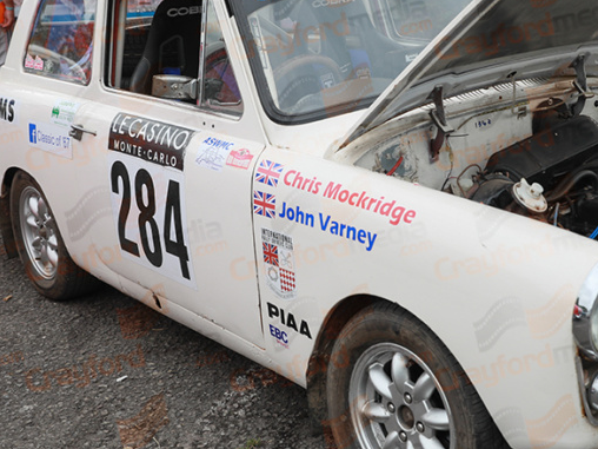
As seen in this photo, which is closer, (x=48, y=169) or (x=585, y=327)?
(x=585, y=327)

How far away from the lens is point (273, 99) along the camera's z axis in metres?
3.34

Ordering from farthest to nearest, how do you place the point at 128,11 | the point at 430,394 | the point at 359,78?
1. the point at 128,11
2. the point at 359,78
3. the point at 430,394

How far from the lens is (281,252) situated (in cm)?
315

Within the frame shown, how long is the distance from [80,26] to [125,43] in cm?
38

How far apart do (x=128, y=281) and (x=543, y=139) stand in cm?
189

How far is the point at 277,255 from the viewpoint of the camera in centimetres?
318

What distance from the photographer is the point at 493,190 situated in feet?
10.7

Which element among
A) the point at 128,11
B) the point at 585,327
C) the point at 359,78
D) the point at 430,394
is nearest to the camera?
the point at 585,327

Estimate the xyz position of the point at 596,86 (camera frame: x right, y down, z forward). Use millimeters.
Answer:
(1289, -598, 3934)

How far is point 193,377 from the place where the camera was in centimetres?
411

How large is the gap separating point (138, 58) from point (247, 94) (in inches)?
36.8

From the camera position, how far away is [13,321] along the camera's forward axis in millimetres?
4963

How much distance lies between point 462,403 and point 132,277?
197 centimetres

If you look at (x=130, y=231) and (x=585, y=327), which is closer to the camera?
(x=585, y=327)

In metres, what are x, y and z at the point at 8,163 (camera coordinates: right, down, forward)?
(-1.46, -0.32, 4.95)

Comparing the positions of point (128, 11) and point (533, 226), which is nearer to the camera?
point (533, 226)

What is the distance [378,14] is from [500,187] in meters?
0.89

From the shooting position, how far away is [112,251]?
4221 millimetres

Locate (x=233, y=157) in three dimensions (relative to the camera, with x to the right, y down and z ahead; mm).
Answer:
(-230, -241, 3383)

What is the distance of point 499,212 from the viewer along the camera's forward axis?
2626mm

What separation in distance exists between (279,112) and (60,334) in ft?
6.59

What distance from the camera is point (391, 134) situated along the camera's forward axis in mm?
3293
